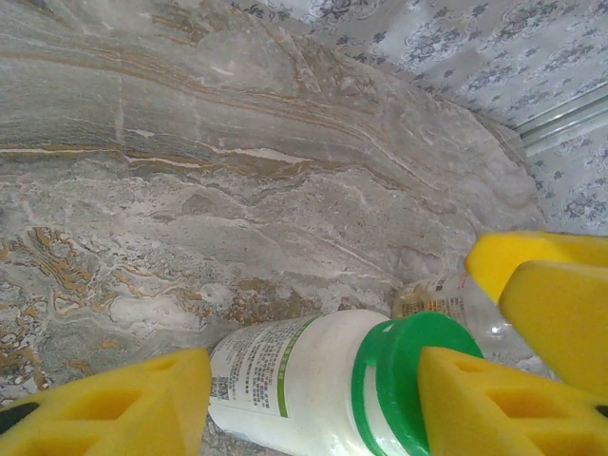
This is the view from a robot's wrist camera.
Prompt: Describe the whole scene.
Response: A white plastic bottle with a green cap sits between the yellow fingers of a gripper, over a grey and brown marbled surface. A clear container is partly visible behind it. Material with a grey floral pattern can be seen at the top right.

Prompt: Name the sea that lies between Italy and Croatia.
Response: The Adriatic Sea lies between Italy and Croatia.

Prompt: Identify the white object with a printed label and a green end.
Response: It is a plastic bottle.

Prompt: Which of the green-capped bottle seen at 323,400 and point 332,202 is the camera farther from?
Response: point 332,202

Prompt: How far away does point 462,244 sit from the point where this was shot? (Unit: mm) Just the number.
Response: 346

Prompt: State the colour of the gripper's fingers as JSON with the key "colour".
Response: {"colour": "yellow"}

